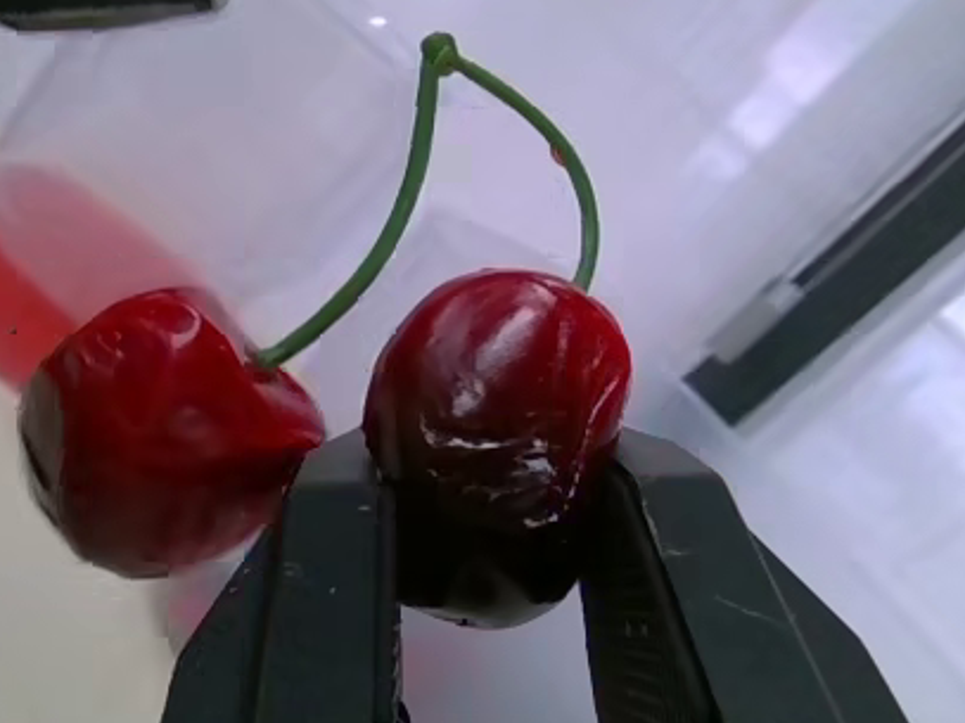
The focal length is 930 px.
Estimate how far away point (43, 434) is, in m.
0.093
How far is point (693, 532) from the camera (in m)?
0.072
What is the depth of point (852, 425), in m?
0.675
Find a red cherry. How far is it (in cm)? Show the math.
Position in the image: (167, 444)
Edge pixels: (62, 532), (246, 353)
Size in the image = √((246 - 62)² + (532 - 353)²) = 257 px
True size ≈ 2.6 cm
Depth = focal length · true size / size in the image = 930 · 2.6 / 257 = 9.4 cm
